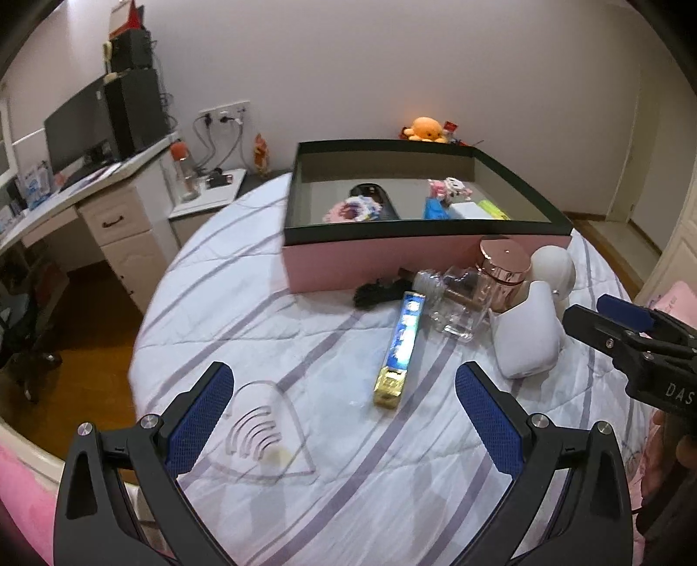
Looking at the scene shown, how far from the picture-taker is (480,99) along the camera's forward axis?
108.1 cm

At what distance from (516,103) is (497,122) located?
0.687ft

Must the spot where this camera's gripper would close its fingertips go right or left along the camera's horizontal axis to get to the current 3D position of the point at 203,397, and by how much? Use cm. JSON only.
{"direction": "left", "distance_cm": 4.9}

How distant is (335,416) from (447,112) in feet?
5.015

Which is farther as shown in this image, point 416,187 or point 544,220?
point 416,187

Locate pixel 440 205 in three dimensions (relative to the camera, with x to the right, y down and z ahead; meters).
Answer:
(0.106, -0.087, 0.269)

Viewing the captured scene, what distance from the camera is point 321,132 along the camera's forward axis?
45.29 inches

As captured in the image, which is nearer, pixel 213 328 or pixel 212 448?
pixel 212 448

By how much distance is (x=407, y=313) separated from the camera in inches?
6.75

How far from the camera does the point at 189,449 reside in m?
0.064

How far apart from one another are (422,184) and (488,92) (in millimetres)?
1371

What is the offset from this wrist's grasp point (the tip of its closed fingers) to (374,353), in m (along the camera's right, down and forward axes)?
(0.021, 0.009, 0.039)

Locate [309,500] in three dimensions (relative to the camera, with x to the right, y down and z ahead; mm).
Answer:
(-16, 109, 104)

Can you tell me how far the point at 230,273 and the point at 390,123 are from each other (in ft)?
4.219

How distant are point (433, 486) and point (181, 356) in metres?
0.182

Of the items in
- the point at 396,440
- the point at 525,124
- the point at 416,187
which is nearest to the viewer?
the point at 396,440

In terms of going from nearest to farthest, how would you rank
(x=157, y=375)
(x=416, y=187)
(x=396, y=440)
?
(x=396, y=440) < (x=157, y=375) < (x=416, y=187)

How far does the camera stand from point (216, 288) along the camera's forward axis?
21.4cm

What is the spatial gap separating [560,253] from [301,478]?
22.3 centimetres

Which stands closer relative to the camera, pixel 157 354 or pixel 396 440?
pixel 396 440

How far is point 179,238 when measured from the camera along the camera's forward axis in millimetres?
982

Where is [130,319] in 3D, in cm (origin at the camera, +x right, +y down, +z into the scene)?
(-111.0, 17.6, 107.9)

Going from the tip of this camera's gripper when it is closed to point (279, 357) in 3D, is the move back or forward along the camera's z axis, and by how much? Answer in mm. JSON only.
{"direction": "forward", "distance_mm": 37}

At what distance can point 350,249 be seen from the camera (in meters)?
0.188

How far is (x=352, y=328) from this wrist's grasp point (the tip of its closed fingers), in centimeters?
5.4

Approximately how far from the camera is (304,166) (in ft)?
1.149

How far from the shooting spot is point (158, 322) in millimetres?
187
